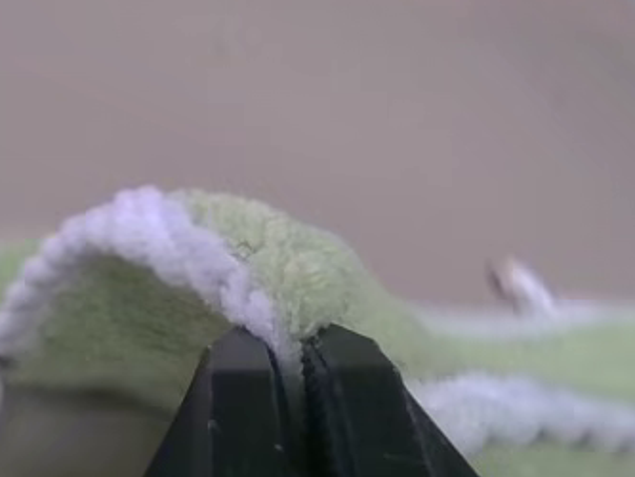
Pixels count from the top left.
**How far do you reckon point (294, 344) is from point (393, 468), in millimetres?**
24

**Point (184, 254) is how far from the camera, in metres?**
0.097

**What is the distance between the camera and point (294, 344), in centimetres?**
8.8

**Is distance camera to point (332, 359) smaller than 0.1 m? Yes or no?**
Yes.

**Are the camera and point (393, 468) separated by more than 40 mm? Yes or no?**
Yes.

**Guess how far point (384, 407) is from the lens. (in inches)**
3.0

